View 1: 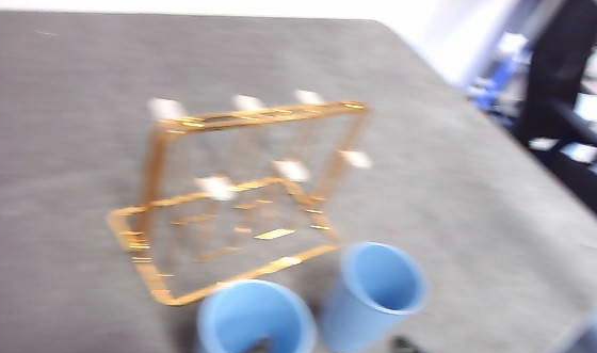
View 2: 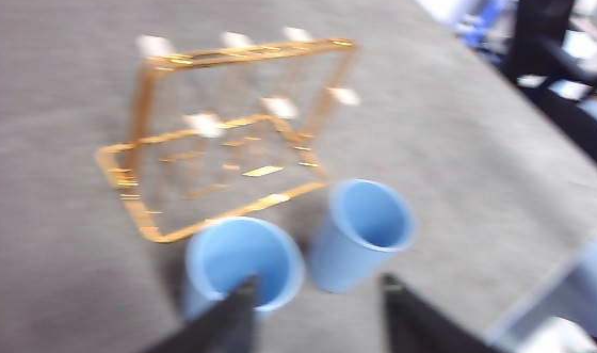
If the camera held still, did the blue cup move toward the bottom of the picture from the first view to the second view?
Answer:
no
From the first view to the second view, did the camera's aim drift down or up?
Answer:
down
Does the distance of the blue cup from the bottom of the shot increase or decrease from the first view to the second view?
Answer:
increase
